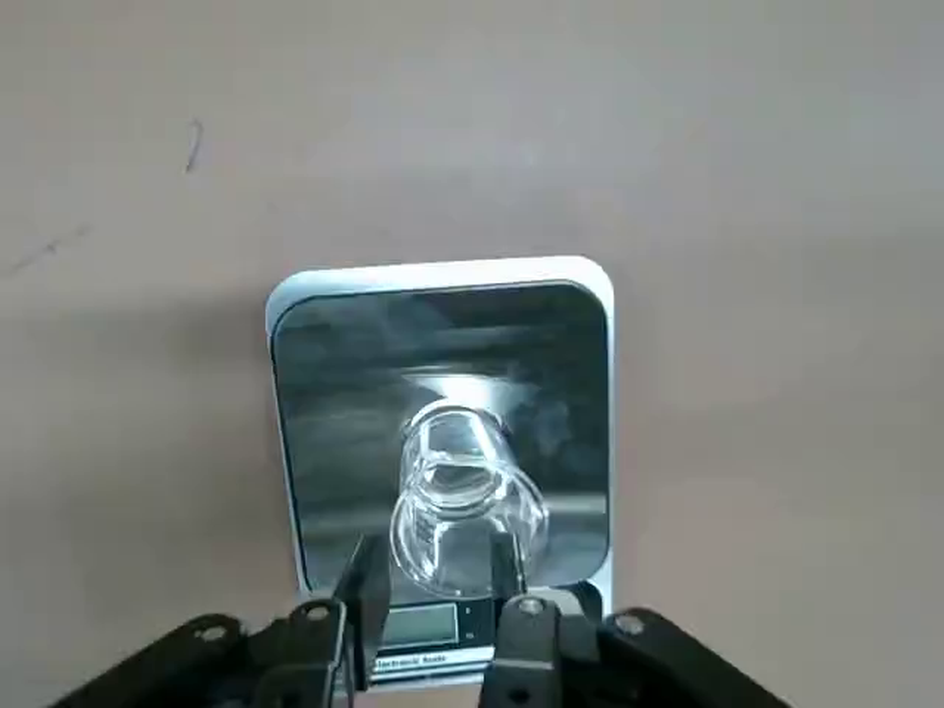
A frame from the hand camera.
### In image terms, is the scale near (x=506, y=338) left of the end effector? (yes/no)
no

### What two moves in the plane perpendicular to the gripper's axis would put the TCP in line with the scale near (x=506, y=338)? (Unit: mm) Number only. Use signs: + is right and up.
[22, 51]

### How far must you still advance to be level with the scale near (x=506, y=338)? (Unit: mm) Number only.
97

